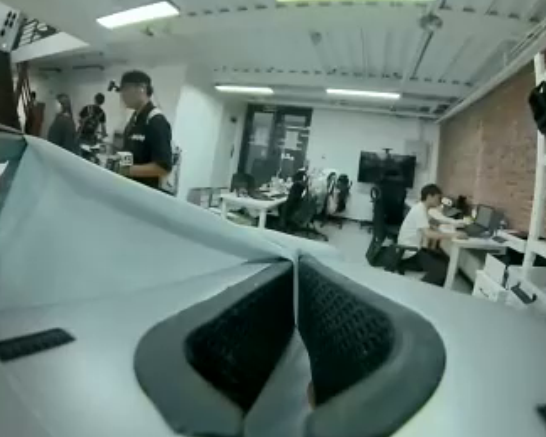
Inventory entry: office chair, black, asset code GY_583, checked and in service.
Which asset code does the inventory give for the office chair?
The office chair's asset code is GY_583.
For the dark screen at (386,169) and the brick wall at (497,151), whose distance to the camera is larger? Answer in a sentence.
The dark screen lies farther out.
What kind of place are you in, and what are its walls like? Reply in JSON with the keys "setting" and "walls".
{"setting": "open office or workshop", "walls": ["white", "brick"]}
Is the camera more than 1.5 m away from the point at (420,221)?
yep
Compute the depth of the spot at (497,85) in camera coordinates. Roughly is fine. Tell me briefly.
Roughly 2.1 m from the viewpoint.
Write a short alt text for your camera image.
A wide-angle view past a robot gripper and pale fabric into a bright office with people and desks.
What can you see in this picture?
Two dark gripper fingers with textured pads are in front of a pale cloth-like surface, with an office behind where people stand or sit near desks, chairs and screens.
